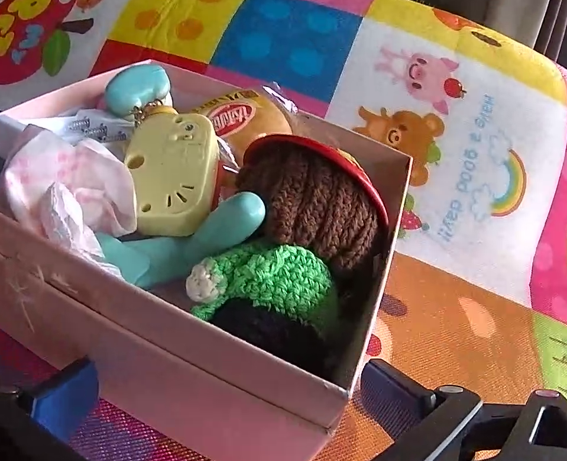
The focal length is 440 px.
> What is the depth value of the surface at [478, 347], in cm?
About 24.4 cm
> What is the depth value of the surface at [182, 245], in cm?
About 16.3 cm
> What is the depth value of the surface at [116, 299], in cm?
About 11.7 cm
